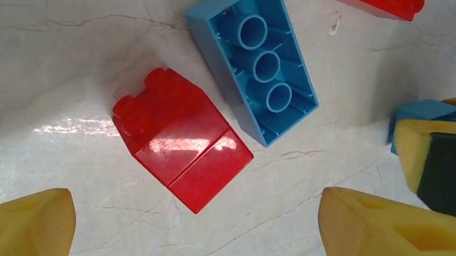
Operator: Would choosing the red brick located at (180, 145) be an error if the request was for whichever of the red brick located at (180, 145) and the upturned long blue brick located at (253, 56) is further left in the image?
Robot: No
Operator: A lid slides in horizontally and hides the upturned long blue brick located at (253, 56) only after hiding the red brick located at (180, 145). From which side of the image does it enter: left or right?
Robot: Left
